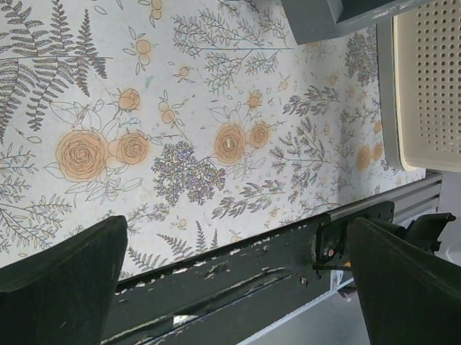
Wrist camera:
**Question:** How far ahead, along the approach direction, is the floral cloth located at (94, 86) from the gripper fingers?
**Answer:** 15.6 centimetres more.

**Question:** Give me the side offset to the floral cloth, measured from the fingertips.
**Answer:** For the floral cloth: 11.0 centimetres to the left.

